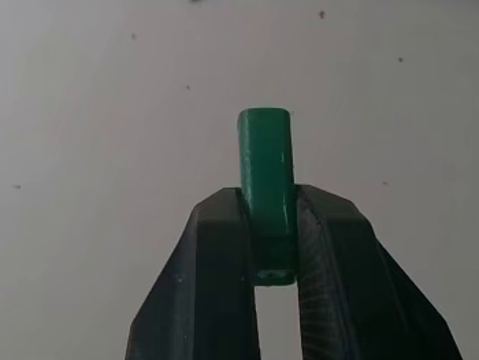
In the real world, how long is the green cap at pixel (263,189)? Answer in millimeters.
33 millimeters
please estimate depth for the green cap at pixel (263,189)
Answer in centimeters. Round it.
10 centimeters
